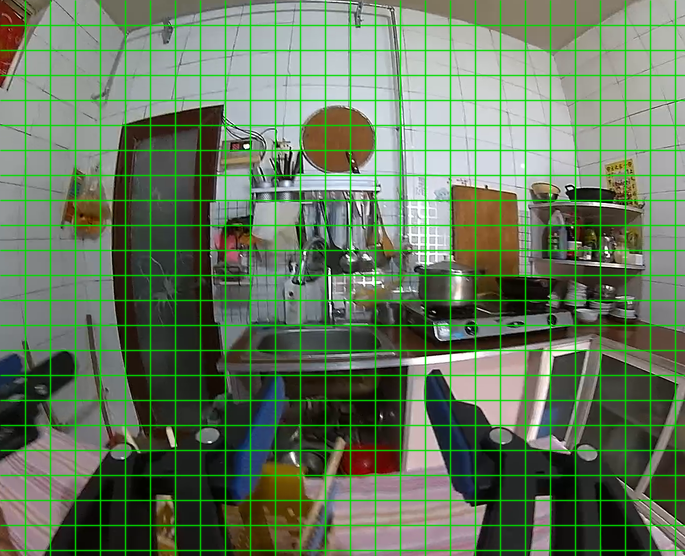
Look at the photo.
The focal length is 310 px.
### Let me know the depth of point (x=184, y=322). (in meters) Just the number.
1.47

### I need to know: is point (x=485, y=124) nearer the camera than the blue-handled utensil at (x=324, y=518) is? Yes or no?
No.

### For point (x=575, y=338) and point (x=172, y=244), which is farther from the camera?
point (x=172, y=244)

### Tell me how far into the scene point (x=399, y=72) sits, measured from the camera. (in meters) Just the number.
1.43

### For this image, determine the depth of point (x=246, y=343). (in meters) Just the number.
1.13

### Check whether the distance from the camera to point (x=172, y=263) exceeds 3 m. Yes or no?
No.

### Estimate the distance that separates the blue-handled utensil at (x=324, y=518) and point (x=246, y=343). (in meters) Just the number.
0.99

